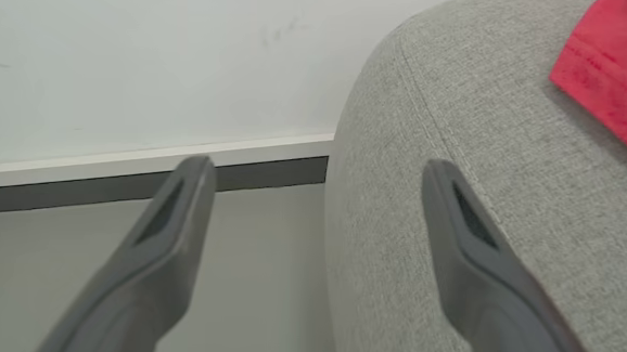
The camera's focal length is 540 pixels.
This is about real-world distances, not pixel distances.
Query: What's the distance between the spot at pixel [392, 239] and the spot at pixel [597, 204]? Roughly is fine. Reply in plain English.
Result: Around 0.08 m.
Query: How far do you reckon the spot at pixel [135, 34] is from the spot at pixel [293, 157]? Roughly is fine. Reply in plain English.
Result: roughly 0.22 m
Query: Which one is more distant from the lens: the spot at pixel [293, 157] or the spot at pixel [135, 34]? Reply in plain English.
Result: The spot at pixel [293, 157] is farther.
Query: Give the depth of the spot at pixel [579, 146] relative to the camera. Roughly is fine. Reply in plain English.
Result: Looks like 0.17 m.
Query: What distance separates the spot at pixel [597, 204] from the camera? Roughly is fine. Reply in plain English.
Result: It's about 0.16 m away.
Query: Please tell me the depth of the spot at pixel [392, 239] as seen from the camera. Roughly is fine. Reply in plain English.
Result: Its depth is about 0.21 m.
